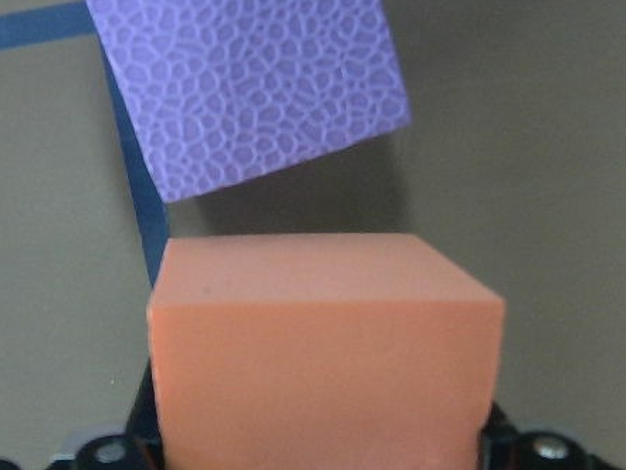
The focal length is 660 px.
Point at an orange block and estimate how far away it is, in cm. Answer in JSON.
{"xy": [324, 362], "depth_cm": 11.4}
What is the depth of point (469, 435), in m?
0.118
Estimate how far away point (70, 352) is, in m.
0.224
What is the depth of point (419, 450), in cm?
11.8
